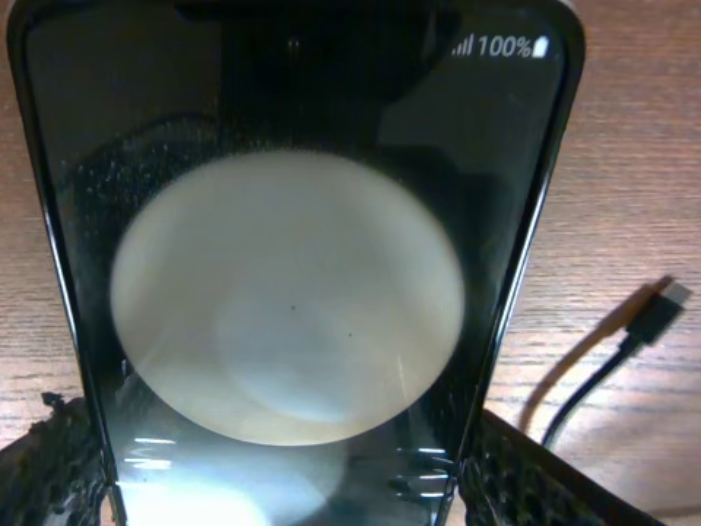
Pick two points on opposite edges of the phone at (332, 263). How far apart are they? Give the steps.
Physical span ≈ 7.1 cm
Edge pixels: (56, 263), (525, 263)
Apparent span = 525 − 56 = 469 px
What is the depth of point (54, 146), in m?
0.064
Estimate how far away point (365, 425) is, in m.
0.085
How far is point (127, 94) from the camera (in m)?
0.061
